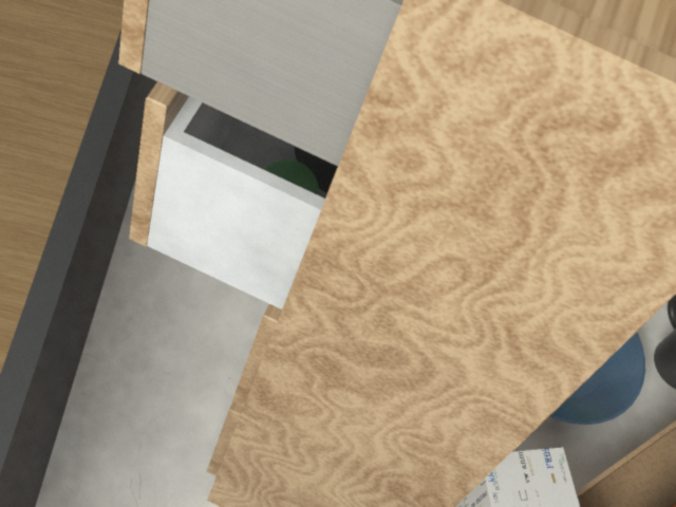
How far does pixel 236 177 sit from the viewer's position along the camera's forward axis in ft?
1.941

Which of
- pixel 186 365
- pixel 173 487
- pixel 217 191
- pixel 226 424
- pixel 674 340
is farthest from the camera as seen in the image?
pixel 674 340

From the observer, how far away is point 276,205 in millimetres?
597

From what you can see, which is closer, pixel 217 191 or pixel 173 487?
pixel 217 191

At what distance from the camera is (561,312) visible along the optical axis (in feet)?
1.772

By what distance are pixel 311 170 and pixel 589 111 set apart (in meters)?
0.323

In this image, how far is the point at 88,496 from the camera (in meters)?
0.928

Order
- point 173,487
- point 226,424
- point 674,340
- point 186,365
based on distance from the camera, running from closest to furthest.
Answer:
point 226,424, point 173,487, point 186,365, point 674,340

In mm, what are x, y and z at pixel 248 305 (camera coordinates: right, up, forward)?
(-89, -52, 1060)

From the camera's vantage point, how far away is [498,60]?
42.7 cm

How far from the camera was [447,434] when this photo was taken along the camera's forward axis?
68.7cm

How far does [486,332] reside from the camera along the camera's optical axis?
1.901 ft

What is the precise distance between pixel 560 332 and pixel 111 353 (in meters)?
0.557

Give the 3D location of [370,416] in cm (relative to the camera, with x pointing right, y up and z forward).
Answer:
(2.1, -10.8, 70.7)

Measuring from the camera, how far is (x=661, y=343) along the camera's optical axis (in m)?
1.132

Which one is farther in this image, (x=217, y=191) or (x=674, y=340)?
(x=674, y=340)

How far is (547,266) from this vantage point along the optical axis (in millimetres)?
516

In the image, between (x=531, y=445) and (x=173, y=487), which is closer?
(x=173, y=487)

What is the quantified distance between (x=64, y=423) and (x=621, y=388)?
55.2 centimetres

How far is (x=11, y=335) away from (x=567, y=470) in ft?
3.943

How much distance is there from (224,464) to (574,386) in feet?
1.218

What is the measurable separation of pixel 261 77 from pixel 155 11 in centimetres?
5.9

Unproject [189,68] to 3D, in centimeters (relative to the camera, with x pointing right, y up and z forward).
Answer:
(-7.4, 9.3, 53.4)
